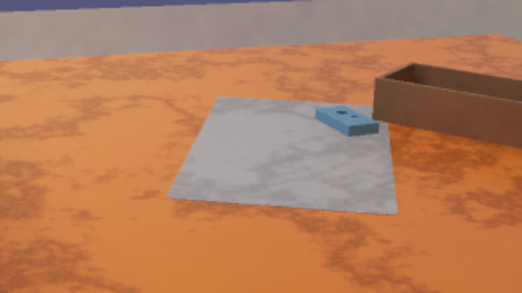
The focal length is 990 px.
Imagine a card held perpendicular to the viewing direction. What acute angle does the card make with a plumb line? 18°
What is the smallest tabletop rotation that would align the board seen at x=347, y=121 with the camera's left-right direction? 63°
